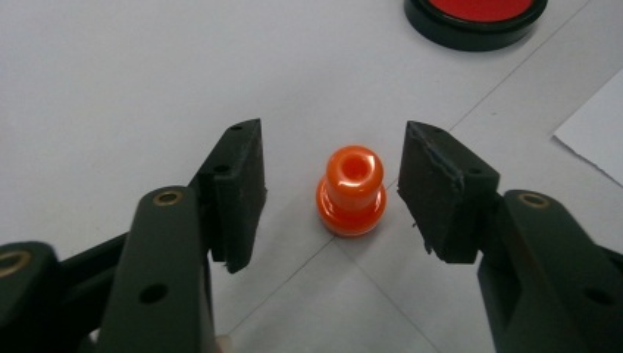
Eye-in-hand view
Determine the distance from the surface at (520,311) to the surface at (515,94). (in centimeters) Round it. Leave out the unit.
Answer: 12
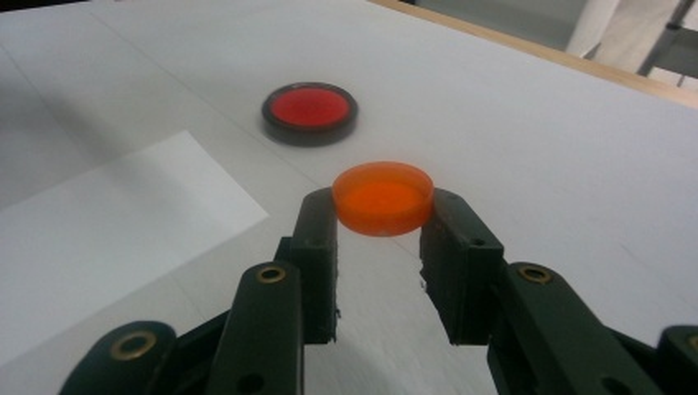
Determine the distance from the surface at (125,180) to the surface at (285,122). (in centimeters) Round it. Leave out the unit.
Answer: 10
